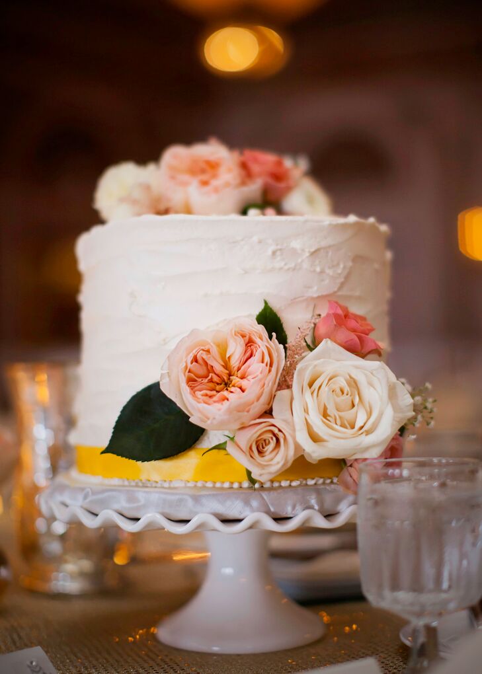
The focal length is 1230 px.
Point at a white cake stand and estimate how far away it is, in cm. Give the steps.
Position in the image: (229, 573)
Edge pixels: (51, 487), (323, 628)
Apparent size = sqrt((323 - 51)^2 + (628 - 487)^2) = 306 px
Real size ≈ 20.4 cm
Depth = focal length * real size / apparent size = 1230 * 20.4 / 306 = 82.0 cm
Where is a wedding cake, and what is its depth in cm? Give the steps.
Position in the image: (231, 327)
Edge pixels: (166, 152), (287, 483)
Apparent size = sqrt((287 - 166)^2 + (483 - 152)^2) = 352 px
Real size ≈ 22.3 cm
Depth = focal length * real size / apparent size = 1230 * 22.3 / 352 = 77.9 cm
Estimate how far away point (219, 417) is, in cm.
70.5
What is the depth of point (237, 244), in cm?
77.8
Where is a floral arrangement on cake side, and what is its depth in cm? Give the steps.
Position in the image: (276, 398)
Edge pixels: (125, 406), (427, 390)
Apparent size = sqrt((427 - 125)^2 + (406 - 390)^2) = 302 px
Real size ≈ 17.5 cm
Depth = focal length * real size / apparent size = 1230 * 17.5 / 302 = 71.3 cm
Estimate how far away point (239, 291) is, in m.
0.78
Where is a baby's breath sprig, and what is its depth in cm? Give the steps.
Position in the image: (420, 406)
Edge pixels: (414, 437), (425, 381)
Apparent size = sqrt((425 - 414)^2 + (437 - 381)^2) = 57 px
Real size ≈ 3.4 cm
Depth = focal length * real size / apparent size = 1230 * 3.4 / 57 = 73.4 cm
